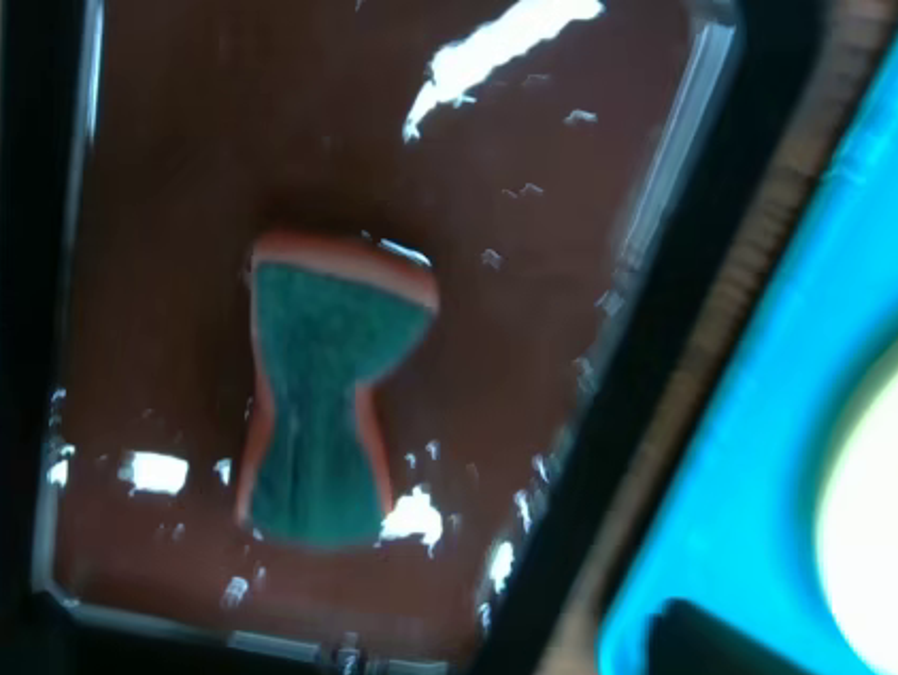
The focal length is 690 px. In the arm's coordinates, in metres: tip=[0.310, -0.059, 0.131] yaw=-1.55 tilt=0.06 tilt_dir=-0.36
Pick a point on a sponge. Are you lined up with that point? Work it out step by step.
Sponge: at (343, 299)
Spot straight below the gripper: (347, 350)
Offset right in the picture ≈ -0.002 m
Offset up in the picture ≈ 0.016 m
Picture right, in the arm's axes = (cos(yaw), sin(yaw)) = (cos(-1.55), sin(-1.55)) = (0.021, -1.000)
Picture up, in the arm's axes = (-sin(yaw), cos(yaw)) = (1.000, 0.021)
Move = offset right × picture right + offset up × picture up = -0.002 × (0.021, -1.000) + 0.016 × (1.000, 0.021) = (0.016, 0.002) m
Target = tip + move = (0.310, -0.059) + (0.016, 0.002) = (0.326, -0.057) m
Distance to move = √(0.016² + 0.002²) = 0.016 m
Lined up (within 0.02 m)? 0.016 < 0.02, so yes
